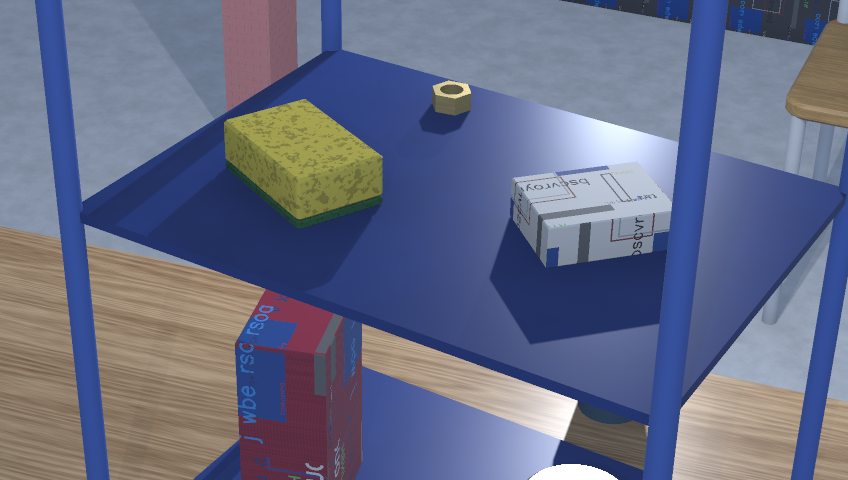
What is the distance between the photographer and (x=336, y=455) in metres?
1.22

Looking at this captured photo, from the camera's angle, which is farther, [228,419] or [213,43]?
[213,43]

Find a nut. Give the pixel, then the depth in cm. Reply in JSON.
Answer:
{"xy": [451, 98], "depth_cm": 119.0}

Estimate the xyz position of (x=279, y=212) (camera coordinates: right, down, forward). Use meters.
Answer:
(-0.092, -0.017, 1.070)

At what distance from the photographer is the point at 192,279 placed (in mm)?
1556

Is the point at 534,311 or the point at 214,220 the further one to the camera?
the point at 214,220

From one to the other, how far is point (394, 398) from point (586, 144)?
0.33 m

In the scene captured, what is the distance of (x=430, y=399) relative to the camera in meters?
1.39

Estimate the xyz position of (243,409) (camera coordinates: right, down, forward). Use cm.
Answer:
(-12.7, 11.9, 118.8)

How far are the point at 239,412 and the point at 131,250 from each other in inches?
86.68

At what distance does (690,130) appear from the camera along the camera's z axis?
31.38 inches

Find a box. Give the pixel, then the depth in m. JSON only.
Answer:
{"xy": [591, 213], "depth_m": 1.023}

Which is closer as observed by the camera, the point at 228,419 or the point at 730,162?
the point at 730,162

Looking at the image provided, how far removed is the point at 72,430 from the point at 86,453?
19.9 cm

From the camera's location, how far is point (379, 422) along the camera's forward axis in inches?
53.62

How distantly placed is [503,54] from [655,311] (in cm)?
322.8

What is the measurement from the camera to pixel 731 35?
4.29 meters

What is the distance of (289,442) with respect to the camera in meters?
1.19

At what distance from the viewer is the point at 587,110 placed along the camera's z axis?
3.91m
